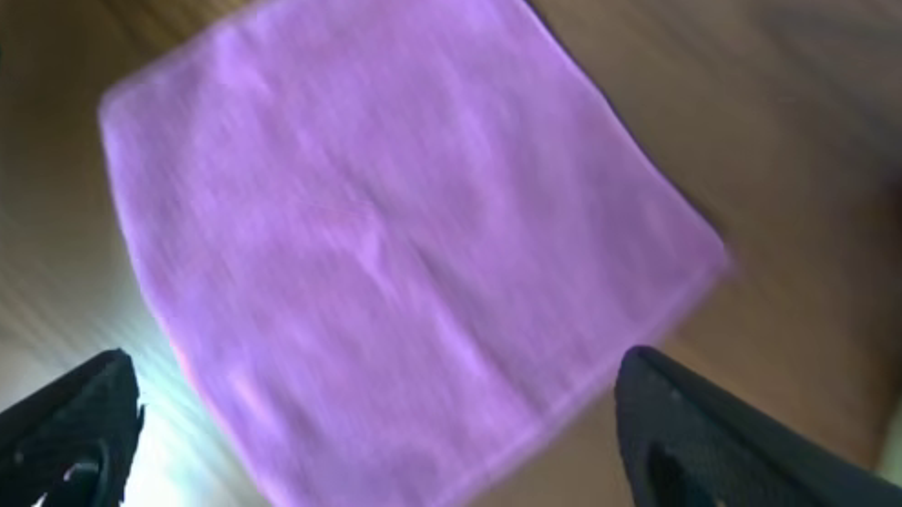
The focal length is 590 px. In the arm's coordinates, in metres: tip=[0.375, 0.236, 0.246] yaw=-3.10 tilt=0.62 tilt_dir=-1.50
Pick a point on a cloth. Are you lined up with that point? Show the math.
Cloth: pixel (416, 241)
Going straight down, the gripper lands at: (379, 321)
Error right in the picture ≈ 0.022 m
Error up in the picture ≈ 0.046 m
Picture right, in the arm's axes = (cos(yaw), sin(yaw)) = (cos(-3.10), sin(-3.10)) = (-0.999, -0.042)
Picture up, in the arm's axes = (-sin(yaw), cos(yaw)) = (0.042, -0.999)
Move = error right * picture right + error up * picture up = 0.022 * (-0.999, -0.042) + 0.046 * (0.042, -0.999) = (-0.020, -0.047) m
New position = tip + move = (0.375, 0.236) + (-0.020, -0.047) = (0.355, 0.189) m
Length of the move = sqrt((-0.020)^2 + (-0.047)^2) = 0.051 m
Lined up (within 0.02 m)? 0.051 >= 0.02, so no
